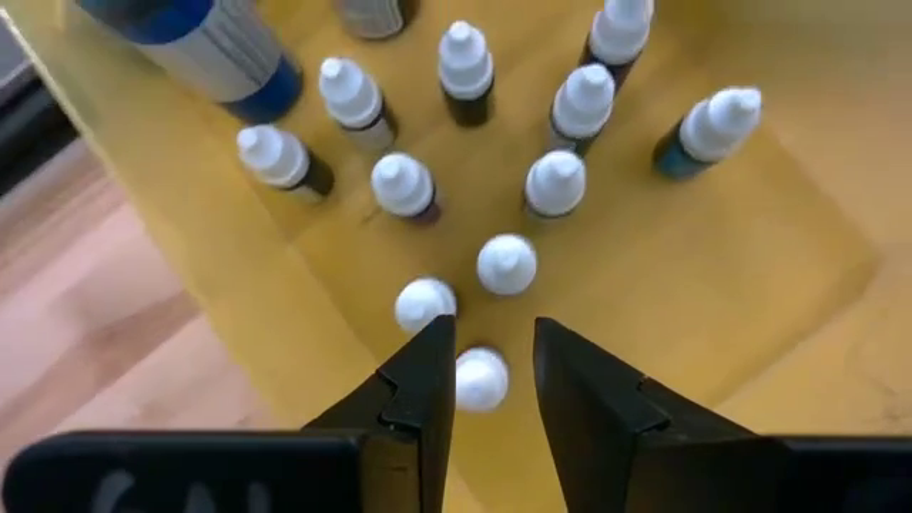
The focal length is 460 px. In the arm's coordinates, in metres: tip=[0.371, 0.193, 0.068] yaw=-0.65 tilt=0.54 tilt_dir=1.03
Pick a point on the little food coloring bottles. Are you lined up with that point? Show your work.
Little food coloring bottles: pixel (506, 265)
Spot straight below the gripper: (499, 343)
Offset right in the image ≈ 0.001 m
Offset up in the image ≈ 0.022 m
Image right, in the arm's axes = (cos(yaw), sin(yaw)) = (cos(-0.65), sin(-0.65)) = (0.796, -0.605)
Image up, in the arm's axes = (-sin(yaw), cos(yaw)) = (0.605, 0.796)
Move = offset right × image right + offset up × image up = 0.001 × (0.796, -0.605) + 0.022 × (0.605, 0.796) = (0.014, 0.017) m
New position = tip + move = (0.371, 0.193) + (0.014, 0.017) = (0.385, 0.210) m
Distance to move = √(0.014² + 0.017²) = 0.022 m
Lined up (within 0.02 m)? 0.022 ≥ 0.02, so no
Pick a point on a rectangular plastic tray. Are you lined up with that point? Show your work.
Rectangular plastic tray: pixel (743, 285)
Spot straight below the gripper: (499, 343)
Offset right in the image ≈ 0.085 m
Offset up in the image ≈ 0.020 m
Image right, in the arm's axes = (cos(yaw), sin(yaw)) = (cos(-0.65), sin(-0.65)) = (0.796, -0.605)
Image up, in the arm's axes = (-sin(yaw), cos(yaw)) = (0.605, 0.796)
Move = offset right × image right + offset up × image up = 0.085 × (0.796, -0.605) + 0.020 × (0.605, 0.796) = (0.080, -0.036) m
New position = tip + move = (0.371, 0.193) + (0.080, -0.036) = (0.451, 0.157) m
Distance to move = √(0.080² + (-0.036)²) = 0.088 m
Lined up (within 0.02 m)? 0.088 ≥ 0.02, so no
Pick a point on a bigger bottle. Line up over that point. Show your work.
Bigger bottle: pixel (214, 50)
Spot straight below the gripper: (499, 343)
Offset right in the image ≈ -0.084 m
Offset up in the image ≈ 0.086 m
Image right, in the arm's axes = (cos(yaw), sin(yaw)) = (cos(-0.65), sin(-0.65)) = (0.796, -0.605)
Image up, in the arm's axes = (-sin(yaw), cos(yaw)) = (0.605, 0.796)
Move = offset right × image right + offset up × image up = -0.084 × (0.796, -0.605) + 0.086 × (0.605, 0.796) = (-0.015, 0.119) m
New position = tip + move = (0.371, 0.193) + (-0.015, 0.119) = (0.356, 0.312) m
Distance to move = √((-0.015)² + 0.119²) = 0.120 m
Lined up before moving (within 0.02 m)? 0.120 ≥ 0.02, so no
